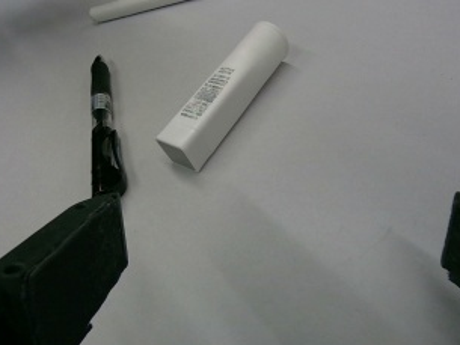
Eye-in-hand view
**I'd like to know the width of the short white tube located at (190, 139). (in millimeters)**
22 mm, roughly.

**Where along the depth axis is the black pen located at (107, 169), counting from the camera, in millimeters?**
Depth: 163 mm.

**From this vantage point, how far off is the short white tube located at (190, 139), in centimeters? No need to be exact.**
Depth: 15 cm.

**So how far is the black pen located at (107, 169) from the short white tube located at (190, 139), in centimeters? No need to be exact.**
Around 5 cm.

